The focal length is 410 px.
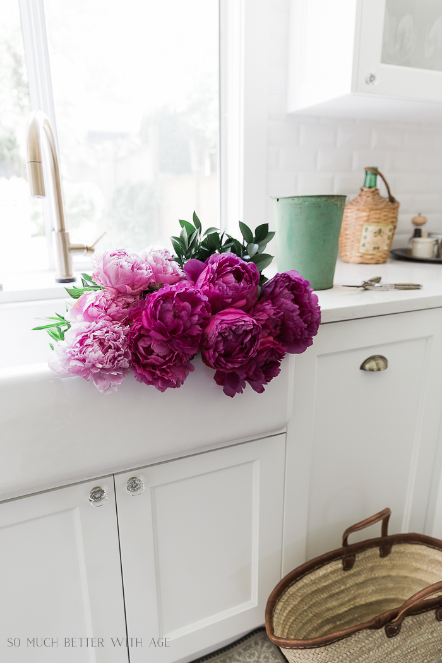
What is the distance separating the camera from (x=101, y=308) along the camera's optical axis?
64cm

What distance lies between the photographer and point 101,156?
50.6 inches

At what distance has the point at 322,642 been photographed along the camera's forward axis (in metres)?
0.80

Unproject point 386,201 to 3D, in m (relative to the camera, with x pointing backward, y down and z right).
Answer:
(-1.37, -0.43, 0.55)

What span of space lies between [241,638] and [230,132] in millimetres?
1490

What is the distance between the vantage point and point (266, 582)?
99 centimetres

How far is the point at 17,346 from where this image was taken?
106 centimetres

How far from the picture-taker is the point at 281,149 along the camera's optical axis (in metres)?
1.39

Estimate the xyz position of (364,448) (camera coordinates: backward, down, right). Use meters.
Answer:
(-1.06, 0.30, 0.37)

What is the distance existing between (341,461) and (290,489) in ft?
0.53

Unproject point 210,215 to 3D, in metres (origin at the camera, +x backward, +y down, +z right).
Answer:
(-1.45, -0.41, -0.04)

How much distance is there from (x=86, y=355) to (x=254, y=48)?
1.16 metres

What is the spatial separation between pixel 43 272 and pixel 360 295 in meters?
0.96

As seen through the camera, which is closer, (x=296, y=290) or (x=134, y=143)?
(x=296, y=290)

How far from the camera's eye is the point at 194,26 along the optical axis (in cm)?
129

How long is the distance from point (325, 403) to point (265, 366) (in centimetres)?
34

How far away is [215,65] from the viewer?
135 cm

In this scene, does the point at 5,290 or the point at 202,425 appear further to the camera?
the point at 5,290

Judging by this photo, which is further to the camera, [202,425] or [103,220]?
[103,220]

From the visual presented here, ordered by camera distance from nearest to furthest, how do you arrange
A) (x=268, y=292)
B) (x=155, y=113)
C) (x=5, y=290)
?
(x=268, y=292), (x=5, y=290), (x=155, y=113)

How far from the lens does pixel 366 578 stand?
1064 mm

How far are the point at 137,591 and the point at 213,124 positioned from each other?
4.42 ft

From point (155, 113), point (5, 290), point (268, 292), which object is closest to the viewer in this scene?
point (268, 292)
